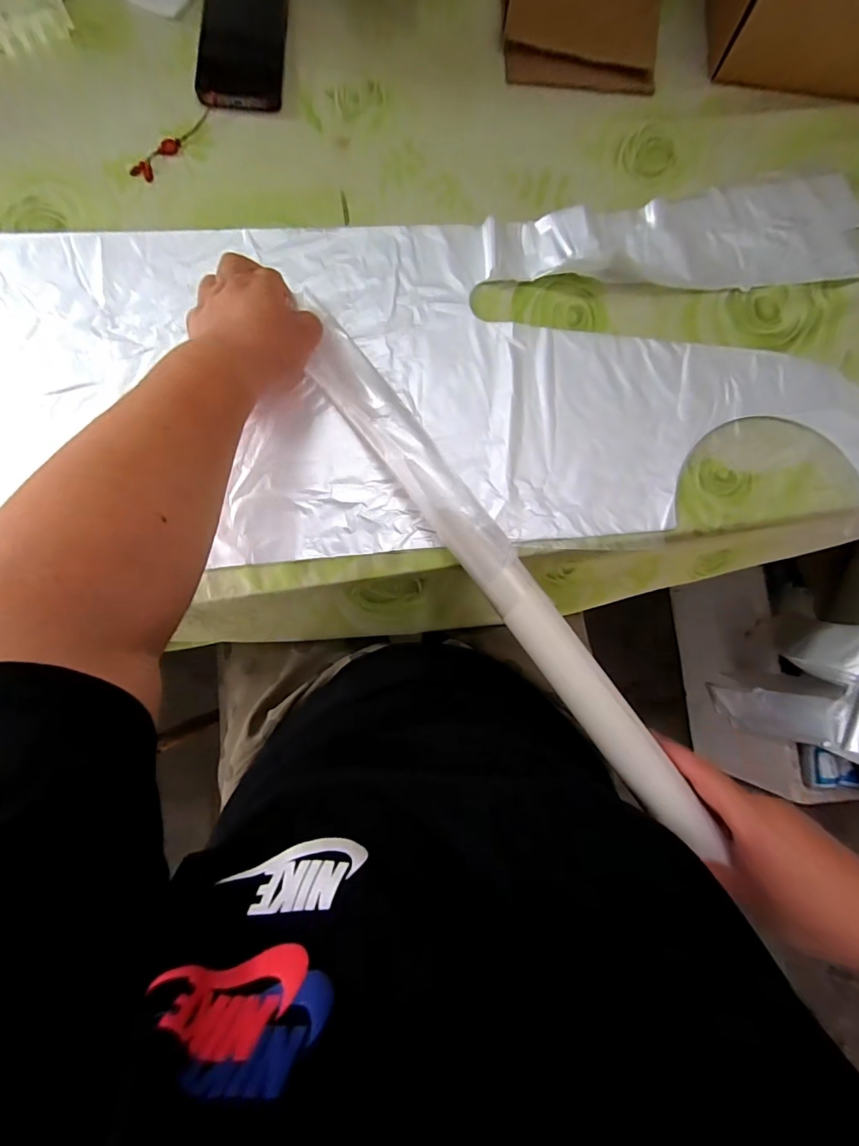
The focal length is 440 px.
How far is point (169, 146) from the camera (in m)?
0.41
